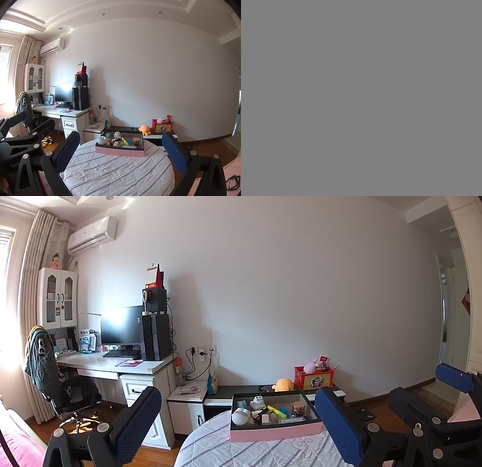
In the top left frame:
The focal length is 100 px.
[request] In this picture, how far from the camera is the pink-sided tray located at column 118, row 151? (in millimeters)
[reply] Approximately 493 mm.
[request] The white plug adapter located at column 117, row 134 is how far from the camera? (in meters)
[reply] Roughly 0.68 m from the viewpoint.
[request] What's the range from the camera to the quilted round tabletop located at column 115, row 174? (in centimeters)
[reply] About 35 cm.
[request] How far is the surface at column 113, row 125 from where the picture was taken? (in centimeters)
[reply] About 177 cm from the camera.
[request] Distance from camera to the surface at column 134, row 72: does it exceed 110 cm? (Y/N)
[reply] Y
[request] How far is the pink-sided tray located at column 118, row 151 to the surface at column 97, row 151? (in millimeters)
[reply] It's about 131 mm.
